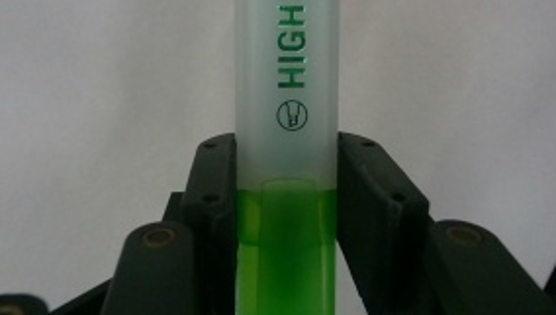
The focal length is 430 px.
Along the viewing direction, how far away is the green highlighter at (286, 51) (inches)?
Approximately 3.3 inches.
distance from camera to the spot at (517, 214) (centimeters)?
The camera is 18.0 centimeters from the spot at (517, 214).
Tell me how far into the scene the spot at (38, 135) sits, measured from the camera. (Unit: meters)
I'd estimate 0.142 meters.
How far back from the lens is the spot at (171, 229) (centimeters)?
Its depth is about 6.8 centimeters.
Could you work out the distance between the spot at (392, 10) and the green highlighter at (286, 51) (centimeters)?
Straight line: 9.8 centimeters.
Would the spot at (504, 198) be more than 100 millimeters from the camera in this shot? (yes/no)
Yes.
